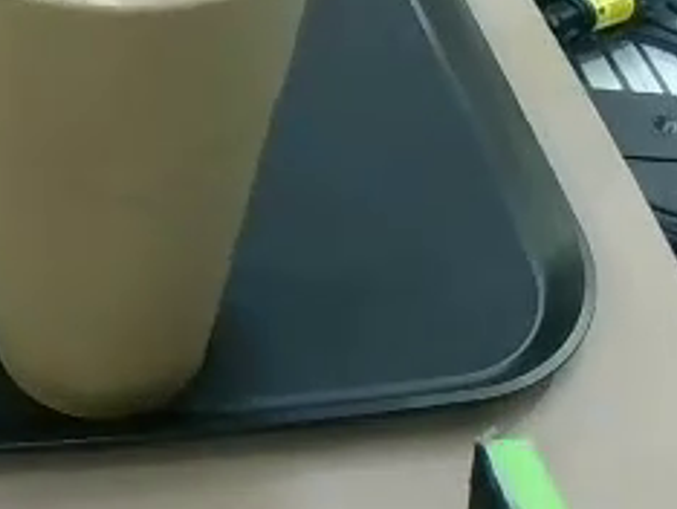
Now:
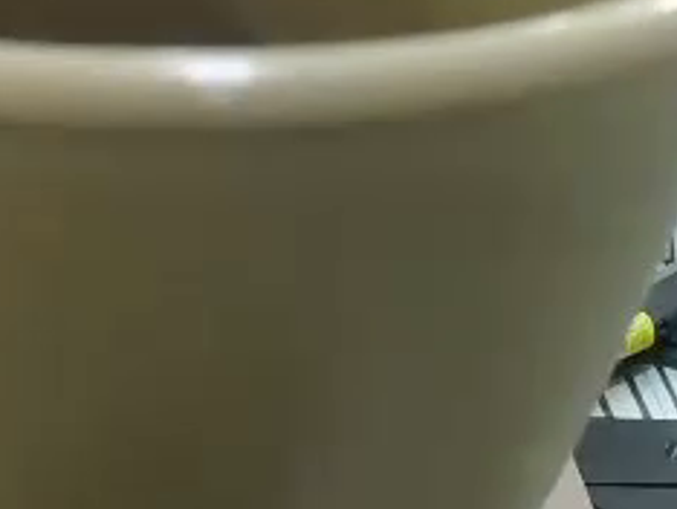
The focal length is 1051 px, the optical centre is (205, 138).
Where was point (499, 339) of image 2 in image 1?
on the gripper
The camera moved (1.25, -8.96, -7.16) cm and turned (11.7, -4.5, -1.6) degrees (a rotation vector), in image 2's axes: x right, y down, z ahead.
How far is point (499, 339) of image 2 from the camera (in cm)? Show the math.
Same point in image 1: it moves with the camera, so can't triangulate
Depth ≈ 6.0 cm
